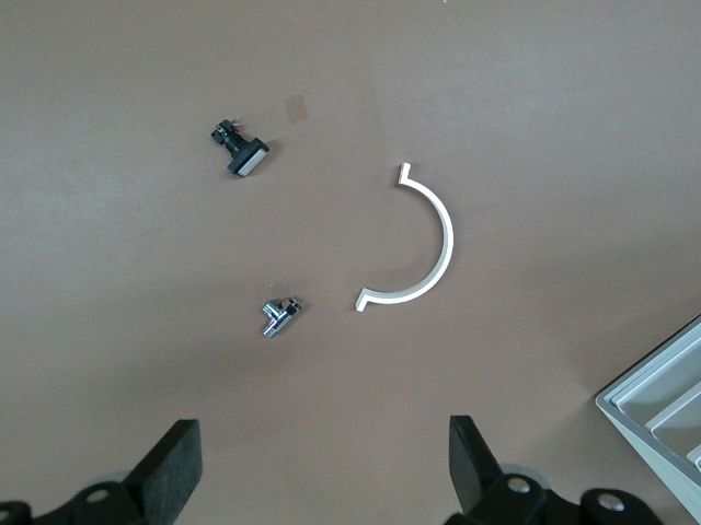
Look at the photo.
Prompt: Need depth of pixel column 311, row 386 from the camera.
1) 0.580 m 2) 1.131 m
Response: 1

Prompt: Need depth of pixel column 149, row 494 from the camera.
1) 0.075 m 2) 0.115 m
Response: 2

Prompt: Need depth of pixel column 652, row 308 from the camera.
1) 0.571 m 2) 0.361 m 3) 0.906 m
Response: 1

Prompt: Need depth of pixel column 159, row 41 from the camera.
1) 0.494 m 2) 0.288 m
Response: 1

